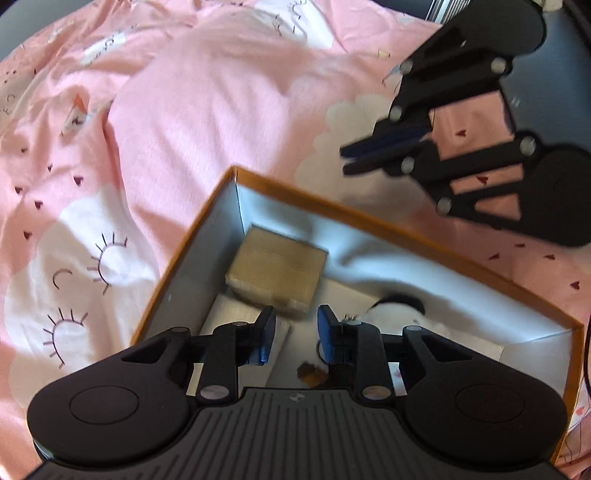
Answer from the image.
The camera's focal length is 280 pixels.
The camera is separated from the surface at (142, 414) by 44 mm.
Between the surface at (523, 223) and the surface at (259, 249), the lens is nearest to the surface at (523, 223).
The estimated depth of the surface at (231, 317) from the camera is 193 mm.
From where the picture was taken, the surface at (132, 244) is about 214 mm away.
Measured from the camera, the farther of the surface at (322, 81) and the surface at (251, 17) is the surface at (251, 17).
